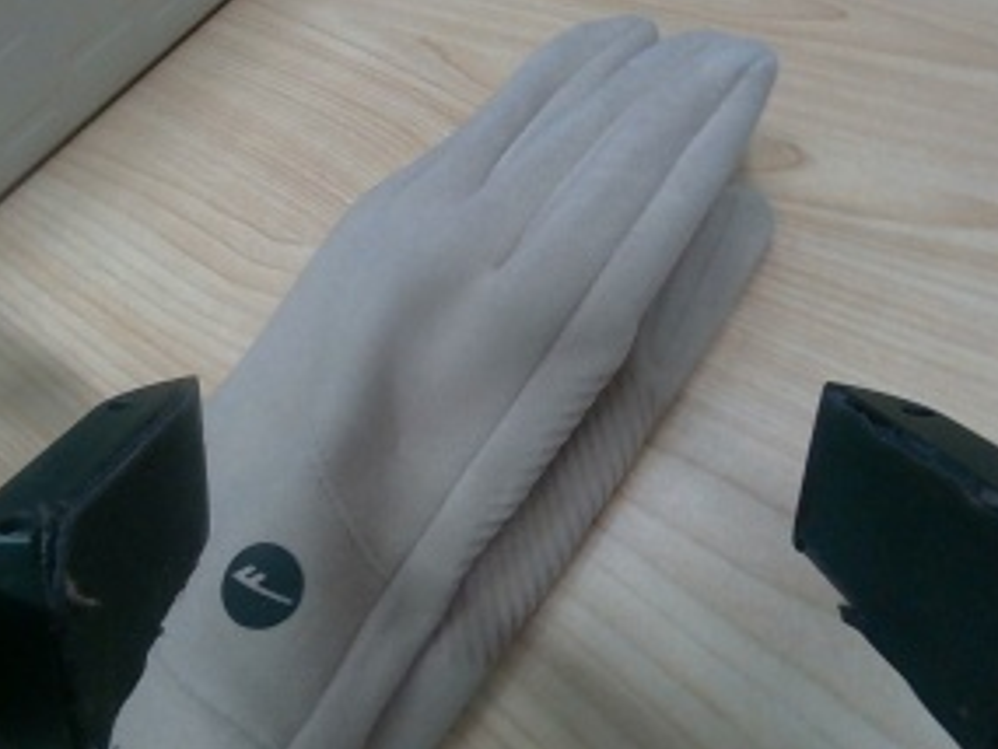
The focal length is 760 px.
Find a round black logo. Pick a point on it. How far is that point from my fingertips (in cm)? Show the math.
Where the fingertips would meet: at (485, 446), depth ≈ 11.2 cm
Round black logo: at (264, 572), depth ≈ 13.3 cm
Ahead = object depth − fingertip depth = 13.3 − 11.2 = 2.1 cm
Right of the fingertips ≈ -3.7 cm
Down from the fingertips ≈ 2.4 cm
Distance = √(ahead² + right² + down²) = √(2.1² + (-3.7)² + 2.4²) = 4.9 cm
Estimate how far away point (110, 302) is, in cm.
23.3
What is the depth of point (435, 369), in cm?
15.3
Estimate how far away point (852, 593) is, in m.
0.09
